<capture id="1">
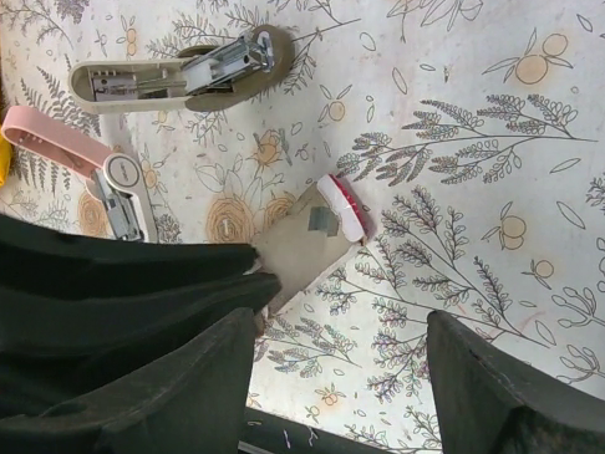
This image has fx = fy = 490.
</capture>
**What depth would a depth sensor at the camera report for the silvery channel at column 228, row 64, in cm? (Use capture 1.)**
25.5 centimetres from the camera.

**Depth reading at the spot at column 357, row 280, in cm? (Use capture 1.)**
It's about 23.8 centimetres away.

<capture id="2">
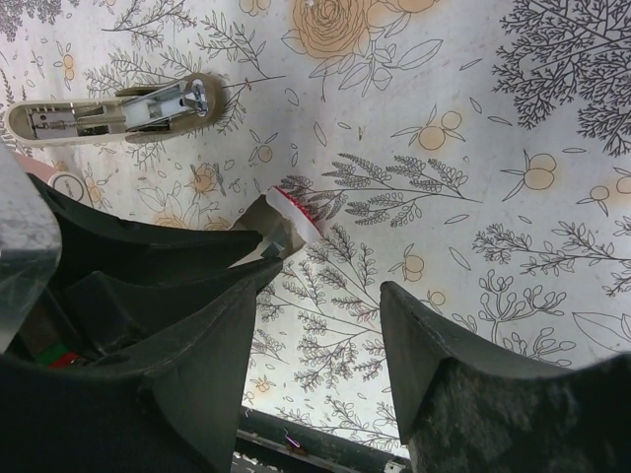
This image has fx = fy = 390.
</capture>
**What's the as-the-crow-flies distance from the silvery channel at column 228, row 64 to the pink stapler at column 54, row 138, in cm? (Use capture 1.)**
Somewhere around 12.0 centimetres.

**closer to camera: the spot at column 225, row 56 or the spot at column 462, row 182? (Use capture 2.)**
The closer one is the spot at column 462, row 182.

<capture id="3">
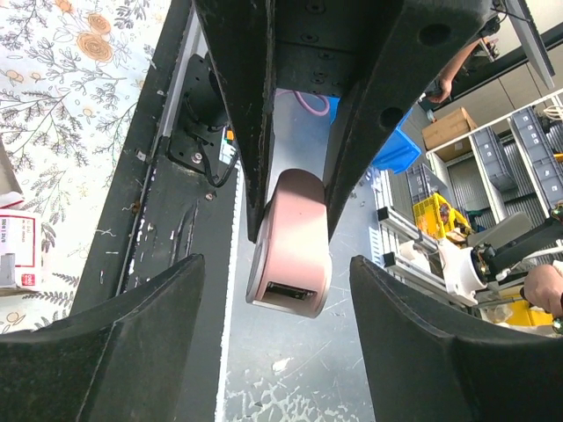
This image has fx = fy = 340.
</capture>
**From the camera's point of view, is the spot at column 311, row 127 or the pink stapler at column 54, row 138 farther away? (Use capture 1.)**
The pink stapler at column 54, row 138, it's more distant.

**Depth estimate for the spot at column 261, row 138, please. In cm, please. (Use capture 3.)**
12.8 centimetres from the camera.

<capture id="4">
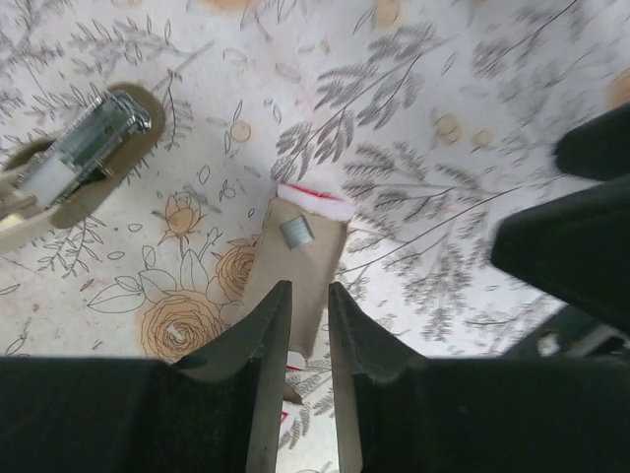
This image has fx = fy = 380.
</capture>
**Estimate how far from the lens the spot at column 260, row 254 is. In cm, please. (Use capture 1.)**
I'd estimate 25.7 centimetres.

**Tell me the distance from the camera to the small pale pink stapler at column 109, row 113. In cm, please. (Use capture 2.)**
Roughly 21.9 centimetres.

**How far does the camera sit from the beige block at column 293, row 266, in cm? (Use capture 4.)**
18.0 centimetres or so.

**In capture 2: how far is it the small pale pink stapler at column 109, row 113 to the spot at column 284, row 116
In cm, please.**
They're about 10.3 centimetres apart.

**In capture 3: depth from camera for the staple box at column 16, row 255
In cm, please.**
It's roughly 26.8 centimetres from the lens.

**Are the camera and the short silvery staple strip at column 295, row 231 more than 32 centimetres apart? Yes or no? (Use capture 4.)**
no

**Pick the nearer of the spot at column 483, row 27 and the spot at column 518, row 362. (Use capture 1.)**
the spot at column 518, row 362

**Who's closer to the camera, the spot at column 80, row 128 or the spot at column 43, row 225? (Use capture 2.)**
That would be the spot at column 43, row 225.

